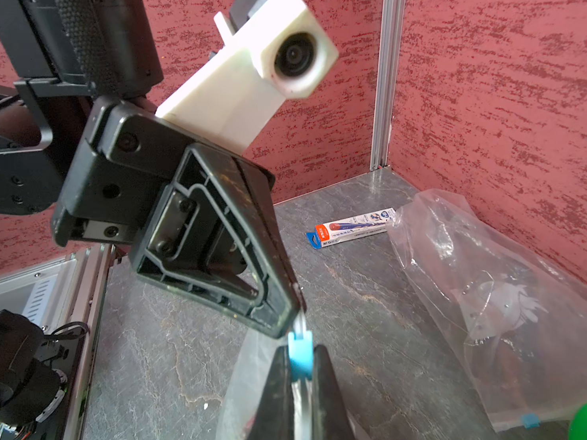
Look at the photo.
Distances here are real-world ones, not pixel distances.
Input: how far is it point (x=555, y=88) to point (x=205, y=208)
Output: My estimate is 0.496 m.
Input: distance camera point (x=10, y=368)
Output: 0.315 m from the camera.
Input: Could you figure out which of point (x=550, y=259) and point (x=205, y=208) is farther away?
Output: Point (x=550, y=259) is further.
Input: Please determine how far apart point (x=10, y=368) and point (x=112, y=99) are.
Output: It comes to 0.376 m.
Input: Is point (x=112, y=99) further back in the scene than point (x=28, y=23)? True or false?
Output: False.
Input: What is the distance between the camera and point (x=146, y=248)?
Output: The depth is 0.124 m.
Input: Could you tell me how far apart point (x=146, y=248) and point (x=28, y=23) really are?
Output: Just about 0.132 m.
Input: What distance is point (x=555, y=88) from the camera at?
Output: Looks like 0.353 m.
